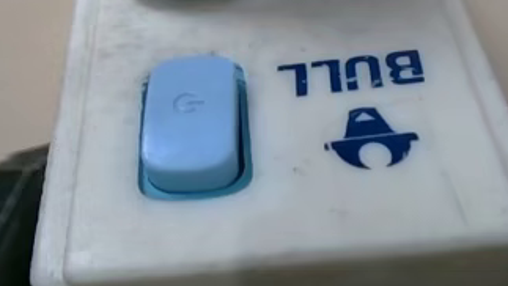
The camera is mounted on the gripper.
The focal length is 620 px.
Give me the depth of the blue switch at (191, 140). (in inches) 2.7 in
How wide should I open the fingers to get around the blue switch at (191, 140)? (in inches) 0.4 in
